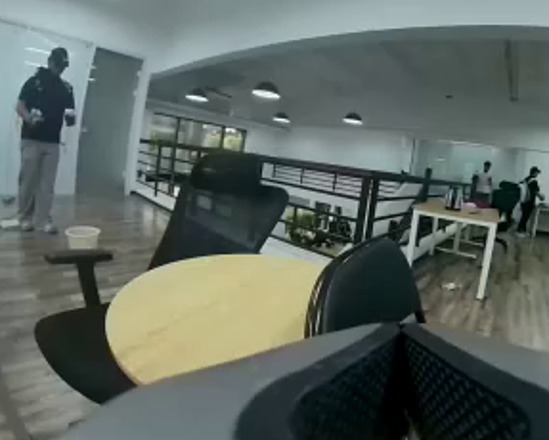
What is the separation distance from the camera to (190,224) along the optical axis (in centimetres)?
132.3

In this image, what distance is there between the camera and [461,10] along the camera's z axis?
58.16 inches

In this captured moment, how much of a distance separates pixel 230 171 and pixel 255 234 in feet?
0.94

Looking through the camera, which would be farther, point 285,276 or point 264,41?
point 264,41

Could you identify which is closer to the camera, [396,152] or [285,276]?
[285,276]

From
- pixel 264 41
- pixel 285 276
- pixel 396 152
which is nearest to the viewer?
pixel 285 276

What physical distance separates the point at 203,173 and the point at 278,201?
0.36m

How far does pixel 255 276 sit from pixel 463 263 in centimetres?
338.0

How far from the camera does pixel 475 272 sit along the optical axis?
9.279ft

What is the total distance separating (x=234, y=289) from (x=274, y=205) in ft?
1.70

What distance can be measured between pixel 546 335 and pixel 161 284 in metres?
2.38

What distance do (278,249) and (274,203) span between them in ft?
6.48

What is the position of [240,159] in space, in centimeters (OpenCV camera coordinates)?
(-15.2, -25.2, 128.0)

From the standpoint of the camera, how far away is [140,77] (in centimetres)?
556.7

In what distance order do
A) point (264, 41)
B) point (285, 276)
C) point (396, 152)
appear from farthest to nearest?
point (396, 152)
point (264, 41)
point (285, 276)

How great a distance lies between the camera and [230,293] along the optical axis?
75.7cm

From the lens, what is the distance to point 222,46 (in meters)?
3.76

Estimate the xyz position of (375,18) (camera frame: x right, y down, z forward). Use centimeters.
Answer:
(74.0, -174.5, 203.9)

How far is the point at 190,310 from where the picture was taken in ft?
2.19

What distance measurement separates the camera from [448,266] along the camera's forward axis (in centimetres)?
305.2

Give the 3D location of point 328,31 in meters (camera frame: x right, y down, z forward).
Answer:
(0.388, -1.790, 2.431)

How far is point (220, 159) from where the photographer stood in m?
1.30
